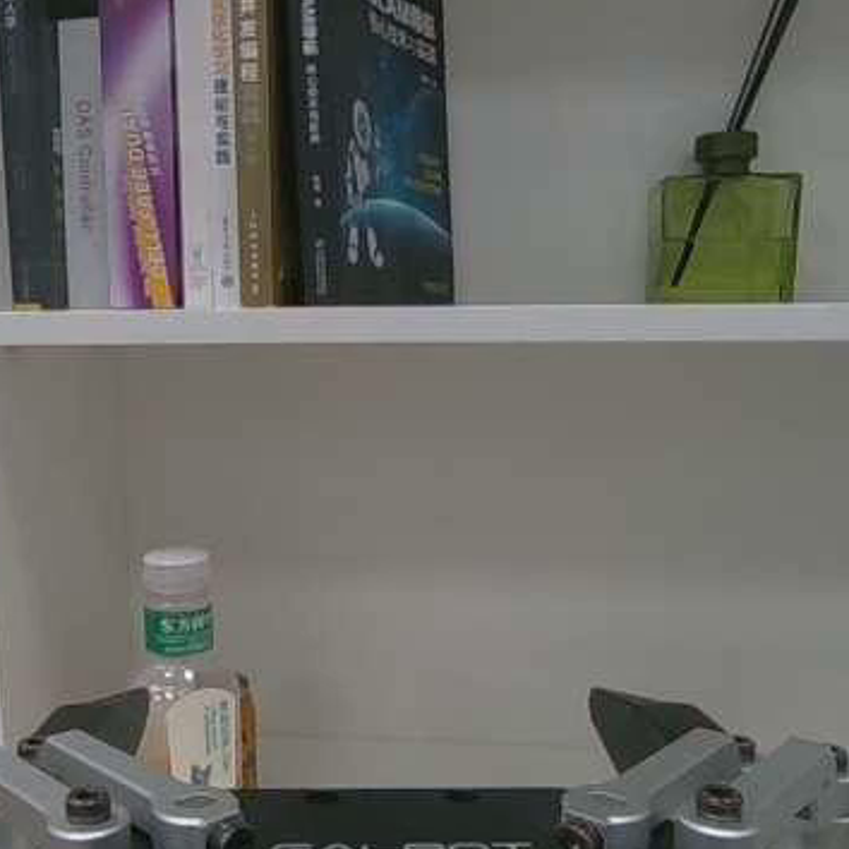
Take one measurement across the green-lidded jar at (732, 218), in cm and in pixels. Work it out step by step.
Physical span ~ 9.0 cm
Edge pixels: (661, 213), (797, 224)
Span in the image = sqrt((797 - 661)**2 + (224 - 213)**2) = 136 px
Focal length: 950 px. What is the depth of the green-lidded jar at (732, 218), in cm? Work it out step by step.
Depth = focal length * physical span / span in the image = 950 * 9.0 / 136 = 62.9 cm
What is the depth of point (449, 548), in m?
0.742
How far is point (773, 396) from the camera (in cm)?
69.3
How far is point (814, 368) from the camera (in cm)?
68.6
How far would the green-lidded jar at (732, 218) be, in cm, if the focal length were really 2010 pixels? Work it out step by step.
Depth = focal length * physical span / span in the image = 2010 * 9.0 / 136 = 133.0 cm
